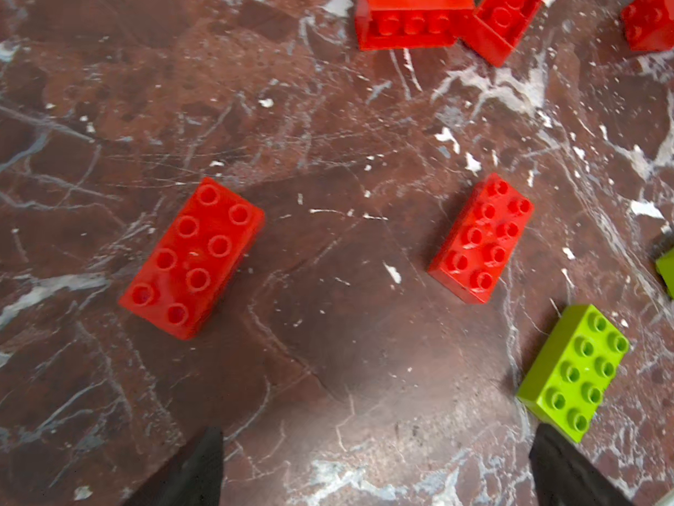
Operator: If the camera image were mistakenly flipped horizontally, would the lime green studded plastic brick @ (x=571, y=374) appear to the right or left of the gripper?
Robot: left
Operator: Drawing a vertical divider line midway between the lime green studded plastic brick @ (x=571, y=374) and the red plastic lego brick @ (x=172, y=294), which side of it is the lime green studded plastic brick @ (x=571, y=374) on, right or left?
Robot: right
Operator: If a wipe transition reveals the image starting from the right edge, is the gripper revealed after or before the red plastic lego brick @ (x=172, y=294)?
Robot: before
